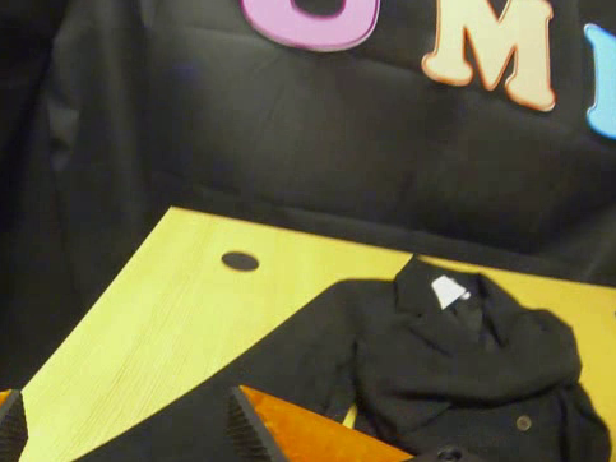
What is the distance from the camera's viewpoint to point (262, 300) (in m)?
0.449

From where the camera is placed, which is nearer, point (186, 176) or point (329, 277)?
point (329, 277)

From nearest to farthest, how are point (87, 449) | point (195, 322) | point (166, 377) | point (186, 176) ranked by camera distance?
point (87, 449)
point (166, 377)
point (195, 322)
point (186, 176)

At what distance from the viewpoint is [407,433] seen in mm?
298

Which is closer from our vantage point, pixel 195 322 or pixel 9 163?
pixel 195 322

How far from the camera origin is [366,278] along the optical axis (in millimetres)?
544

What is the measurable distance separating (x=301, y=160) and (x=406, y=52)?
1.053 feet

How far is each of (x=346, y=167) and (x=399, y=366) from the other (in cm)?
50.8

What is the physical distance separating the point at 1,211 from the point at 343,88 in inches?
25.34

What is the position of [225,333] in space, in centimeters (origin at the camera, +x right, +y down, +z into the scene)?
(-7.4, 11.3, 37.6)

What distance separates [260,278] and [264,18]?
529 mm

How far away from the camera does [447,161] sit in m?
0.801

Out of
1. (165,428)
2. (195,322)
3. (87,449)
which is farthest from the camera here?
(195,322)

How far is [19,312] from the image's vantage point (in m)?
0.548

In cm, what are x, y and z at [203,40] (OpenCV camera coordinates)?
(-16.7, -40.5, 66.6)

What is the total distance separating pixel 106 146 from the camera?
2.314 ft

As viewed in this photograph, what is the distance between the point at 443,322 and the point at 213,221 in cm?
38.0

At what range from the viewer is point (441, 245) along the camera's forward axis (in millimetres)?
882

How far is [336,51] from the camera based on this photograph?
0.692 meters

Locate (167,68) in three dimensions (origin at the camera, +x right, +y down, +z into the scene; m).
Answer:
(-0.247, -0.356, 0.684)

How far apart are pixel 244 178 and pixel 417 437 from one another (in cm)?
62.7

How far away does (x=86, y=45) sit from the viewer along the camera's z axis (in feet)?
1.961

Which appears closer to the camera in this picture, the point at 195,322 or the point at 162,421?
the point at 162,421
